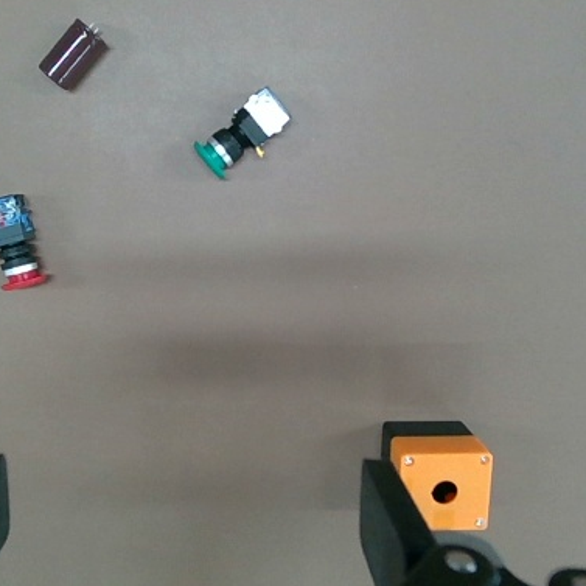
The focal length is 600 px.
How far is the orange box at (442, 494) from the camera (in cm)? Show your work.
Actual span: about 7.8 cm
Opposite edges: (442, 437), (442, 529)
Apparent span = 529 - 437 = 92 px
Depth = focal length * actual span / apparent span = 600 * 7.8 / 92 = 50.9 cm
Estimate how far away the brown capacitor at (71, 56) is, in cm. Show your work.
Actual span: about 5.4 cm
Opposite edges: (53, 79), (95, 28)
Apparent span = sqrt((95 - 53)^2 + (79 - 28)^2) = 66 px
Depth = focal length * actual span / apparent span = 600 * 5.4 / 66 = 49.1 cm
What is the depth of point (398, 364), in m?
0.550
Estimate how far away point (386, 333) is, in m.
0.545
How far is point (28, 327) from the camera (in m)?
0.544
